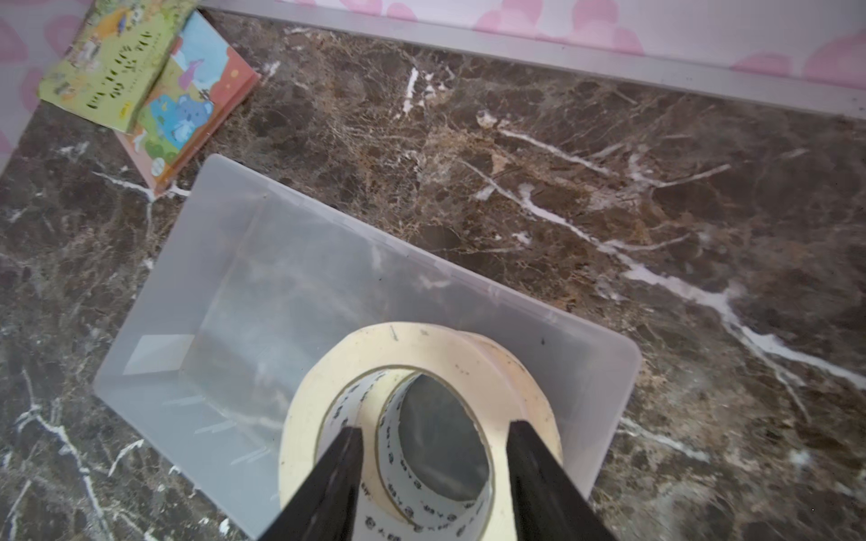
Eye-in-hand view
Q1. I want to know the distance between the gripper fingertips and the storage box at (234,304). Give it in centimeters. Digits only.
A1. 23.3

